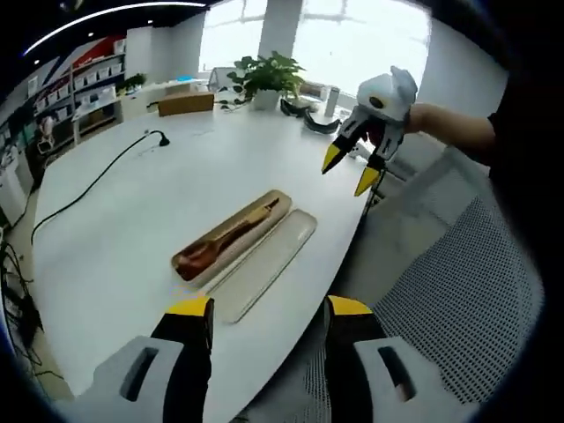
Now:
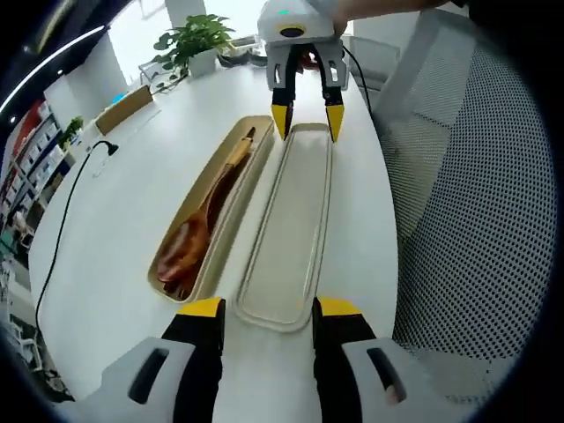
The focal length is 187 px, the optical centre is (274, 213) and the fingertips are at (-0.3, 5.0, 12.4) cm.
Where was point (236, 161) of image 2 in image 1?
[252, 221]
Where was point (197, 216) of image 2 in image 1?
[215, 242]
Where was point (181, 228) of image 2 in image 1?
[203, 244]
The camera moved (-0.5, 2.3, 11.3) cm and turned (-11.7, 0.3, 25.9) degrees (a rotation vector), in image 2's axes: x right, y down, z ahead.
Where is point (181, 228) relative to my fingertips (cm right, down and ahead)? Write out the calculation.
Match in image 1: (203, 244)
Lens distortion: too large to triangulate
Depth ≈ 14.2 cm
Right of the camera ≈ -7.8 cm
Down from the camera ≈ 1.3 cm
Offset = (right, down, depth) - fingertips = (-7.8, 1.3, 14.2) - (-0.3, 5.0, 12.4) = (-7.5, -3.7, 1.8) cm
Between the fingers? no
